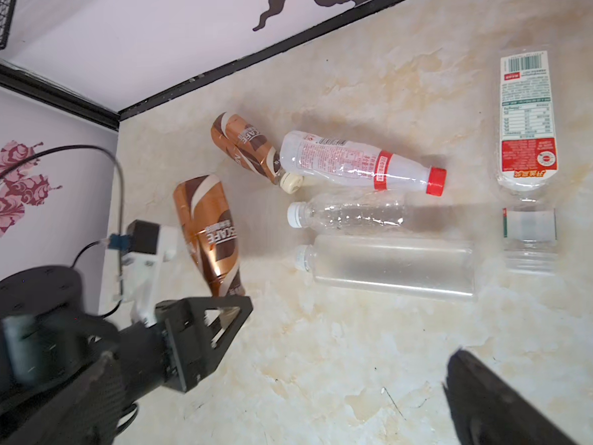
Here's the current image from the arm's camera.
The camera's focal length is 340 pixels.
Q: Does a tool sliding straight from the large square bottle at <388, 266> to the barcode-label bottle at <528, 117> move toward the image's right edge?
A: yes
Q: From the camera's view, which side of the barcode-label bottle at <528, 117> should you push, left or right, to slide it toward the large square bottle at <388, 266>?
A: right
